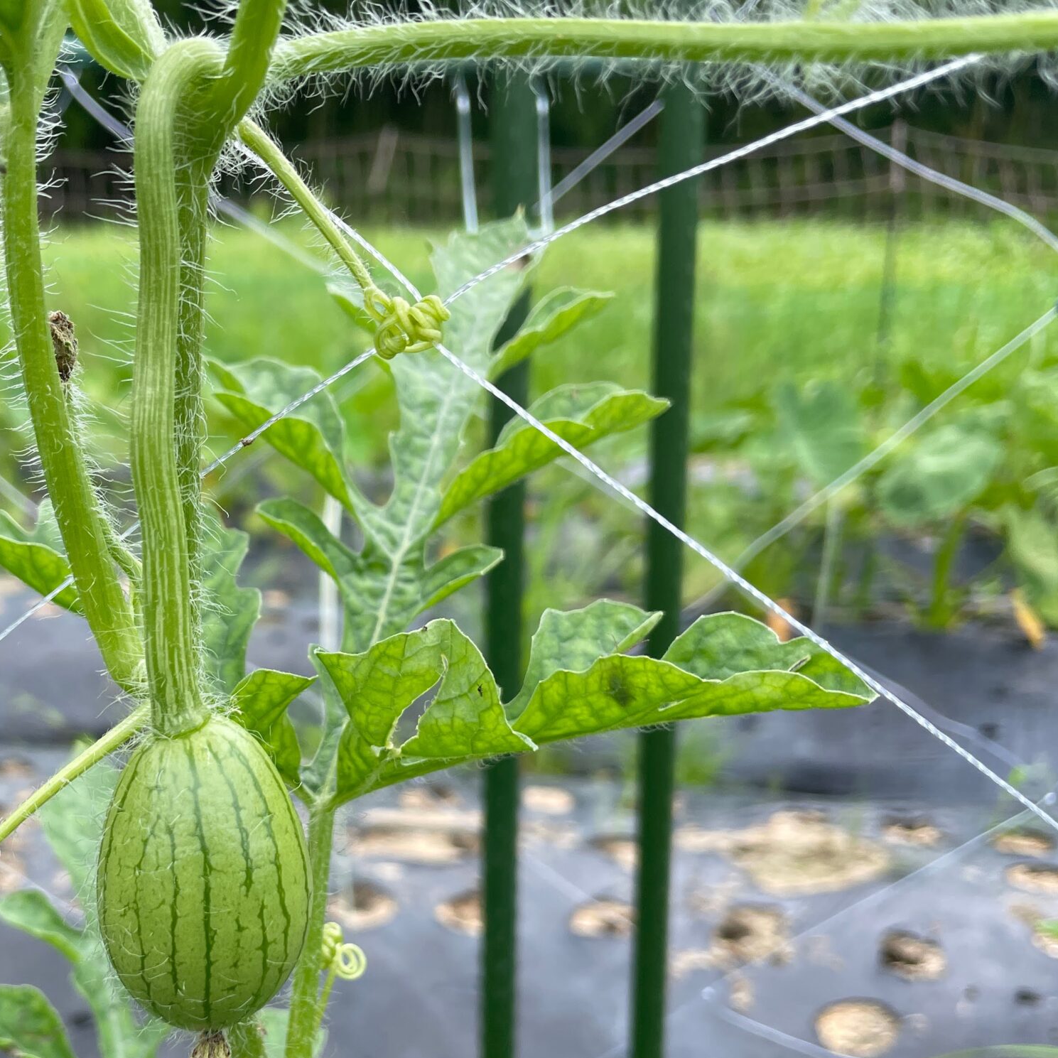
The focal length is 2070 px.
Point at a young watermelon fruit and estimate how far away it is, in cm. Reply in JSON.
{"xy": [203, 879], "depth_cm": 35.5}
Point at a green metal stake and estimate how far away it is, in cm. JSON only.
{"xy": [507, 683], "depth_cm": 68.6}
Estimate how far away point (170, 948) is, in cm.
35.9
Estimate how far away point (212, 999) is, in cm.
36.5
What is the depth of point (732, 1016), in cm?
99.7
